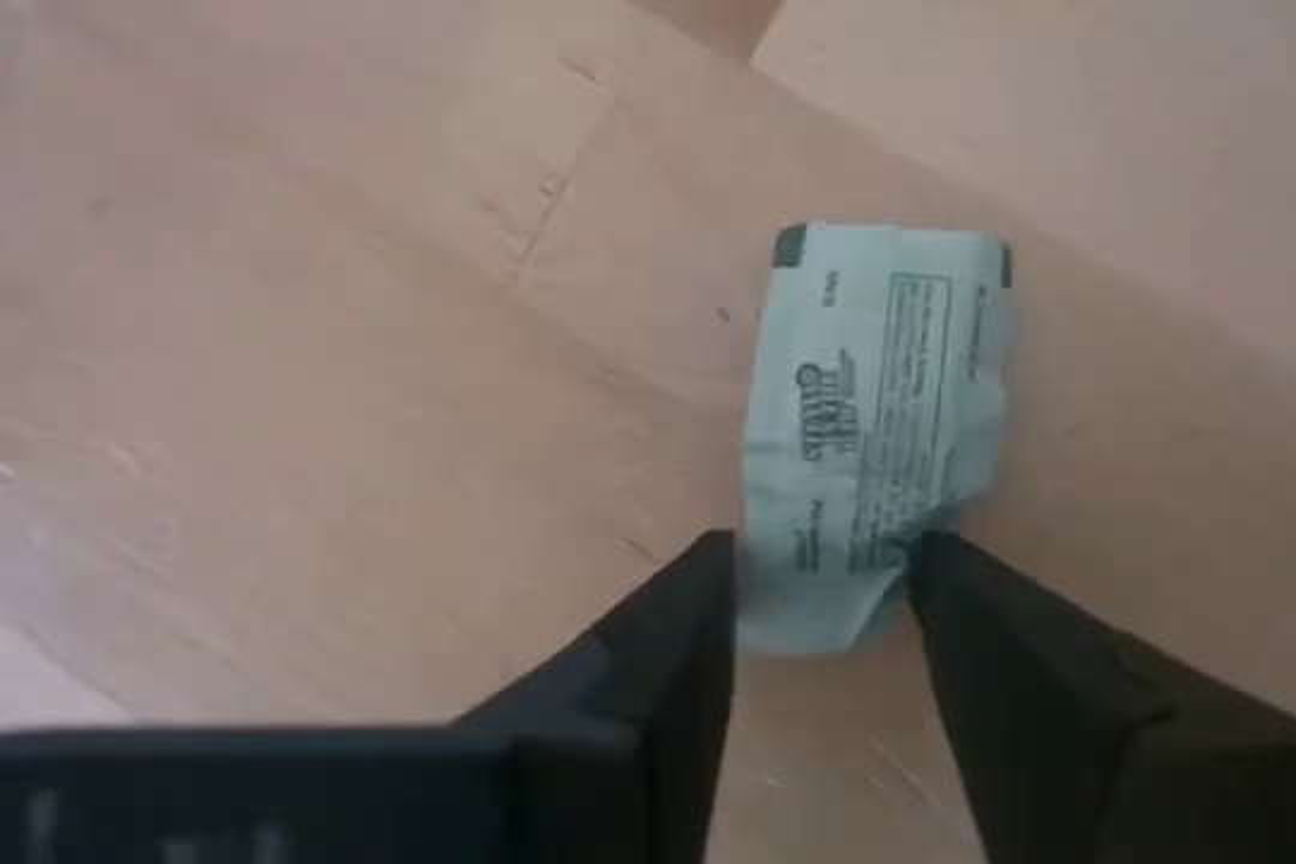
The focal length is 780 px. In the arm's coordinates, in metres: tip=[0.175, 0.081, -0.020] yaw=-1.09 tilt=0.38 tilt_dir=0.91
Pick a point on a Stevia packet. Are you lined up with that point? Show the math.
Stevia packet: at (877, 409)
Where the gripper would land: (842, 565)
Error right in the picture: about 0.005 m
Error up in the picture: about 0.022 m
Picture right, in the arm's axes = (cos(yaw), sin(yaw)) = (cos(-1.09), sin(-1.09)) = (0.462, -0.887)
Picture up, in the arm's axes = (-sin(yaw), cos(yaw)) = (0.887, 0.462)
Move = error right * picture right + error up * picture up = 0.005 * (0.462, -0.887) + 0.022 * (0.887, 0.462) = (0.022, 0.006) m
New position = tip + move = (0.175, 0.081) + (0.022, 0.006) = (0.197, 0.087) m
Length of the move = sqrt(0.022^2 + 0.006^2) = 0.023 m
Lined up (within 0.02 m)? 0.023 >= 0.02, so no
